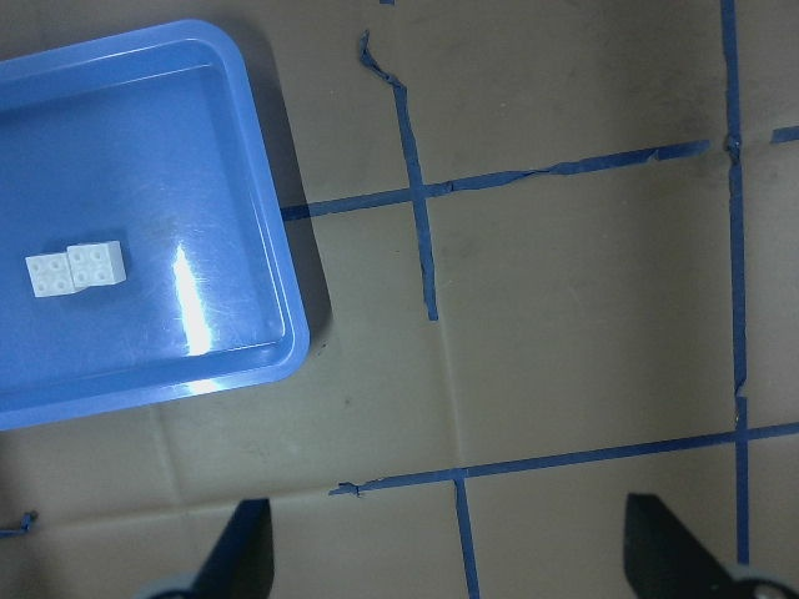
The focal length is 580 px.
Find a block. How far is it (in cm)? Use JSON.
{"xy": [95, 262], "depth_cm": 43.7}
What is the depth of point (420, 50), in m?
0.41
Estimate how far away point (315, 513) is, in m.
0.50
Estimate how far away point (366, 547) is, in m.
0.51
